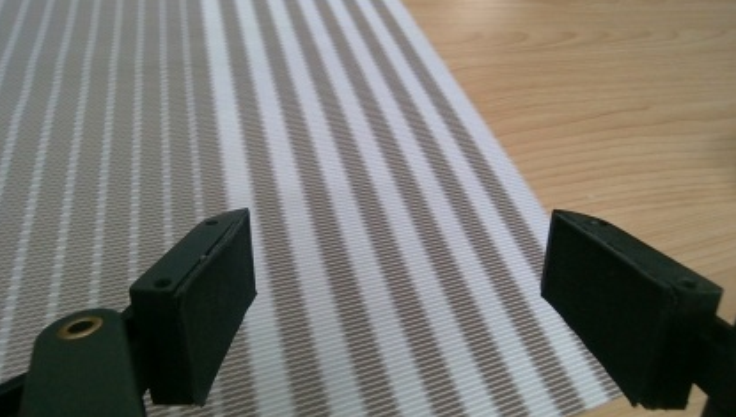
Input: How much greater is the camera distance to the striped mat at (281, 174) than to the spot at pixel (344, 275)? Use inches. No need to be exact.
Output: 1 in
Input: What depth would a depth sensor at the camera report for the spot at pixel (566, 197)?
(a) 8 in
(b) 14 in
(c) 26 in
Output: a
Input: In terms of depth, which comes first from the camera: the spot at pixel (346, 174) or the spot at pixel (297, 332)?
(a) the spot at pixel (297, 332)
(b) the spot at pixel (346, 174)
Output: a
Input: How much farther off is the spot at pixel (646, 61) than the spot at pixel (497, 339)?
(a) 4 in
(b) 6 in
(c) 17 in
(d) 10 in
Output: b
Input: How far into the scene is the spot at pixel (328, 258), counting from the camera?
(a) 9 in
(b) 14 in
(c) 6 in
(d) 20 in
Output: c
